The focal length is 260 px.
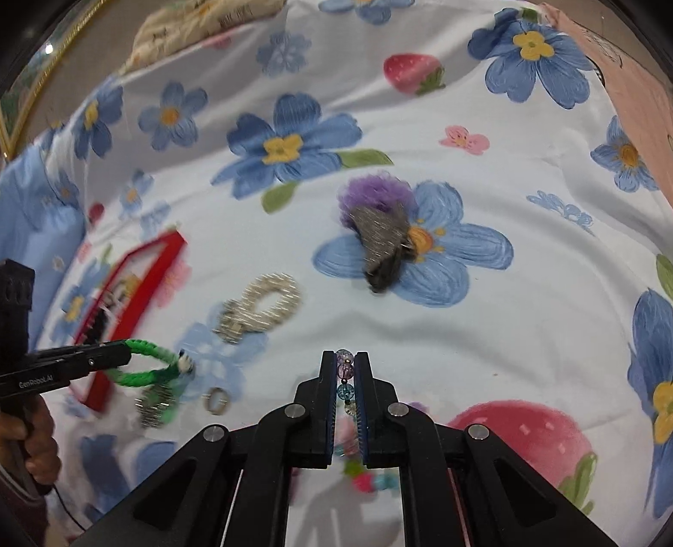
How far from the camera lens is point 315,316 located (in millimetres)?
205

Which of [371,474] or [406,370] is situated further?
[406,370]

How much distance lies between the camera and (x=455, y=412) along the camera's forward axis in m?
0.131

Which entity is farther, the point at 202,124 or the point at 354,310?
the point at 202,124

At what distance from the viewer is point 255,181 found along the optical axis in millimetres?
402

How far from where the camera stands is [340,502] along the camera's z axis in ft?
0.357

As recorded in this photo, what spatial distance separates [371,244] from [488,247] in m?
0.107

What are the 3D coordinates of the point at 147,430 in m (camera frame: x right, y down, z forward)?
(-0.176, 0.140, 0.163)

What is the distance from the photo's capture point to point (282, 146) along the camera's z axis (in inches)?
17.32

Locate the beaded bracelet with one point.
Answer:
[346, 370]

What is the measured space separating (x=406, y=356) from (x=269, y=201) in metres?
0.271

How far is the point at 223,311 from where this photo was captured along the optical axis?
240 millimetres

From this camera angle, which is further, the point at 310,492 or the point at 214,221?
the point at 214,221

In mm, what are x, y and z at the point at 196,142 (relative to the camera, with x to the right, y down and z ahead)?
(-304, -288, 465)

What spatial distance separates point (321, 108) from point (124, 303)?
0.494m

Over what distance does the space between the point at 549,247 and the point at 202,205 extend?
49.6 cm

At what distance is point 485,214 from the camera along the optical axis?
0.237 metres

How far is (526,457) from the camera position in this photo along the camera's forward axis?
93 millimetres
